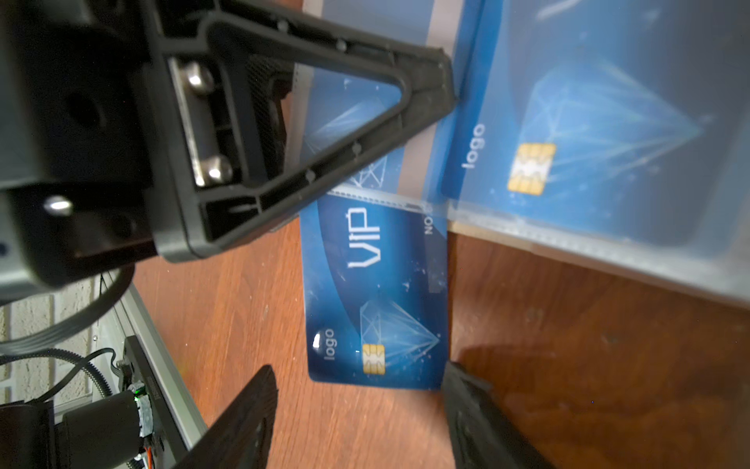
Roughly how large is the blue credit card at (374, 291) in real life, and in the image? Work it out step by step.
Actual size: about 6.7 cm
Edge pixels: (373, 203), (376, 385)
Apparent size = sqrt((376 - 373)^2 + (385 - 203)^2) = 182 px
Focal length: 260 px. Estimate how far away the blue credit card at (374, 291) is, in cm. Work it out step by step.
Distance = focal length * actual size / apparent size = 260 * 6.7 / 182 = 9.6 cm
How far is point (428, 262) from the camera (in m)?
0.094
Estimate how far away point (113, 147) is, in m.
0.067
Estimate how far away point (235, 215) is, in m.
0.082
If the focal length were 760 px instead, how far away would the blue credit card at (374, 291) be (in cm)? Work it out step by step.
Distance = focal length * actual size / apparent size = 760 * 6.7 / 182 = 28.0 cm
